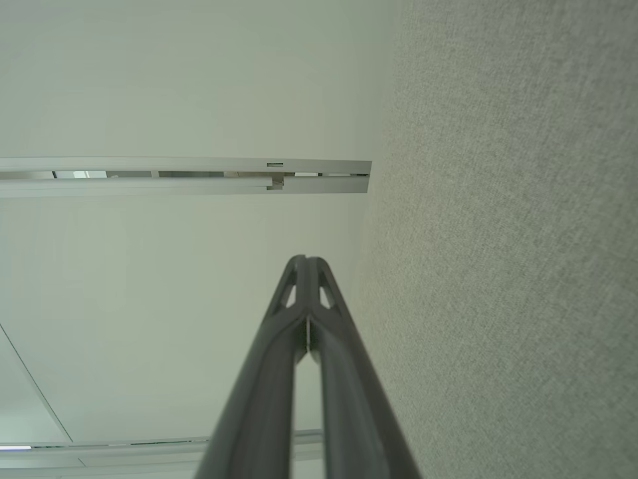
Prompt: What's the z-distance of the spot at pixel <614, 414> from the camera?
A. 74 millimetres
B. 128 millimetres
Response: B

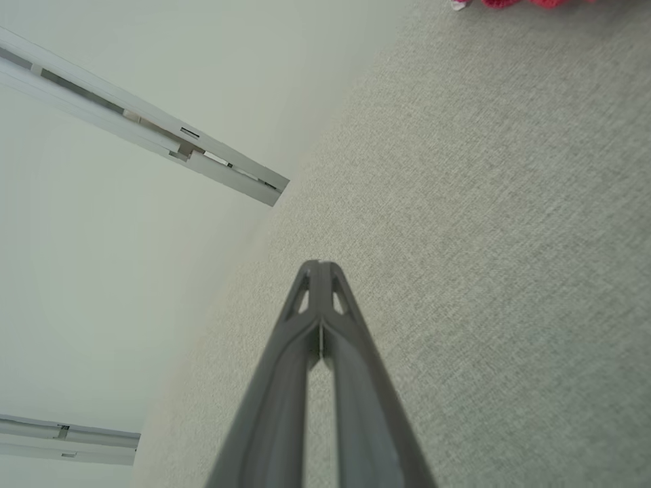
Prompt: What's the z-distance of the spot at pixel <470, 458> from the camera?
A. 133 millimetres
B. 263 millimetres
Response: A

